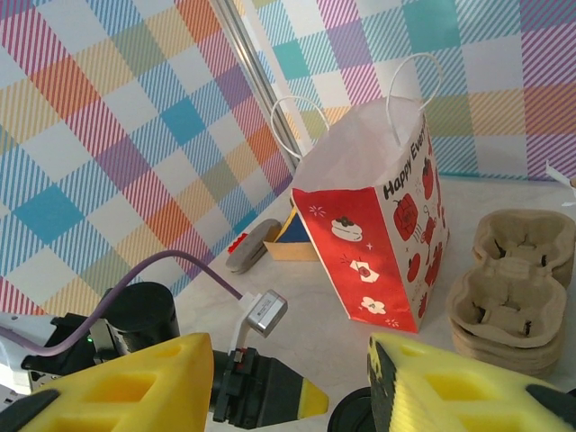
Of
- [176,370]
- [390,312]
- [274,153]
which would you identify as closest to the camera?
[176,370]

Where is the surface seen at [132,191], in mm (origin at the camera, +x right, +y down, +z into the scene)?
(-335, -58, 783)

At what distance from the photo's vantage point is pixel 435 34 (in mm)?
607

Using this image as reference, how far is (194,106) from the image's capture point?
854 millimetres

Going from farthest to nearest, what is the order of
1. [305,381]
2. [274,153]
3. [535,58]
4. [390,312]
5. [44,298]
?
[274,153] > [44,298] > [535,58] > [390,312] > [305,381]

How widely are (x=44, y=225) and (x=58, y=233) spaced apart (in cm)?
2.9

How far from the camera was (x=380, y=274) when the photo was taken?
1.473 ft

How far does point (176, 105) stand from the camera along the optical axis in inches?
32.35

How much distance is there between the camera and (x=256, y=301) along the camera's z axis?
0.37 meters

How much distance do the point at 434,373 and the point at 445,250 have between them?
1.907ft

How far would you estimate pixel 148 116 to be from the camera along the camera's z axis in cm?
78.3

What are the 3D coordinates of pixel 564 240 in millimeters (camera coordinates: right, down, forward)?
(340, 28, 424)

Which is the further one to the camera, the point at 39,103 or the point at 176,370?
the point at 39,103

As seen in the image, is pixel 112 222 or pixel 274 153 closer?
pixel 112 222

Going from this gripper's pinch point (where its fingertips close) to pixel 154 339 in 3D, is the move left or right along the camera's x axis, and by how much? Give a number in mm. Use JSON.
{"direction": "left", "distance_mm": 111}

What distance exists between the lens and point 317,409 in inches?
12.74

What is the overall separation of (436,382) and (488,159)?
745 mm

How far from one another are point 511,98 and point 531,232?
26.2 centimetres

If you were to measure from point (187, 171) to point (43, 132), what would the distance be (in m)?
0.30

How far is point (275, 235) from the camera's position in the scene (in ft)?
2.68

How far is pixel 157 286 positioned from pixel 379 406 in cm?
28.4

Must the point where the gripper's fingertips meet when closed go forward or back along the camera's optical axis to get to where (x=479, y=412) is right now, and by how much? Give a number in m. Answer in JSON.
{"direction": "back", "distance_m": 0.037}

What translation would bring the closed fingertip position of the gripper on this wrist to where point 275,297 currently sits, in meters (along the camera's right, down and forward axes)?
(-0.010, 0.049, 0.278)

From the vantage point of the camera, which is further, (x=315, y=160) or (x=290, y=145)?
(x=290, y=145)

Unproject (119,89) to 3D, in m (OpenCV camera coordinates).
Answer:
(-0.343, -0.266, 0.732)

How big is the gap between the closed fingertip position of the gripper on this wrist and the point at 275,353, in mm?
520

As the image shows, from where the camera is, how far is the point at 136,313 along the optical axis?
0.30 metres
